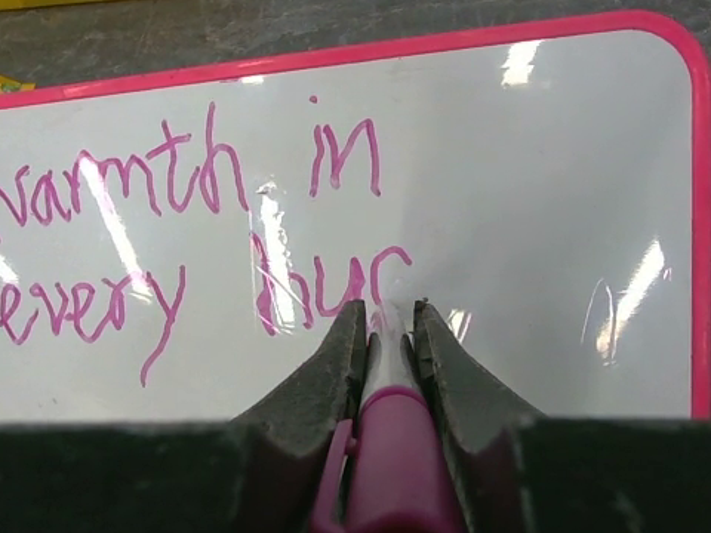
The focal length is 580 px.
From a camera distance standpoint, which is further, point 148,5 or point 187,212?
point 148,5

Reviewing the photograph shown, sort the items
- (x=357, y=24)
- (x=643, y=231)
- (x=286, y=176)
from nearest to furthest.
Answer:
(x=643, y=231)
(x=286, y=176)
(x=357, y=24)

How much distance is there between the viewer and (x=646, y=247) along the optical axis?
7.24 inches

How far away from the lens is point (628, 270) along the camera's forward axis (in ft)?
0.61

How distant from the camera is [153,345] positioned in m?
0.24

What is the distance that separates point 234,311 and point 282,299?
21mm

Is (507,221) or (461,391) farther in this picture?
(507,221)

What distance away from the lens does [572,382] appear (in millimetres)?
201

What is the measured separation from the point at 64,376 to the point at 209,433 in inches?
10.04

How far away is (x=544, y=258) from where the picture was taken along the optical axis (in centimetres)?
19.3

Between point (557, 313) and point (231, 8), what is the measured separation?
406mm

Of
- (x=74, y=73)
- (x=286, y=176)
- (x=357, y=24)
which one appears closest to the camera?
(x=286, y=176)

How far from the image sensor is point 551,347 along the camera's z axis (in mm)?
200

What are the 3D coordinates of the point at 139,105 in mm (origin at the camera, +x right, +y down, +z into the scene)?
(-80, -60, 220)

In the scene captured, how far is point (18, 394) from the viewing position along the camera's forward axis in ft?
0.88

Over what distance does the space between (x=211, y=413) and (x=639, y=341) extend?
0.550ft

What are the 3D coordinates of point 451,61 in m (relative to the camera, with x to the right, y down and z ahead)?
(0.031, -0.067, 0.186)

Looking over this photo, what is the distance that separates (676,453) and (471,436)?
0.04 meters

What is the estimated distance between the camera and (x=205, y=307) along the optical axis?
23.3cm

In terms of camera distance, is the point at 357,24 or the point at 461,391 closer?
the point at 461,391

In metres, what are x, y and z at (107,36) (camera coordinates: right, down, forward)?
(-0.214, -0.199, 0.508)

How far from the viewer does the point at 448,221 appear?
0.20m

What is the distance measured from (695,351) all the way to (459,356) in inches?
4.99
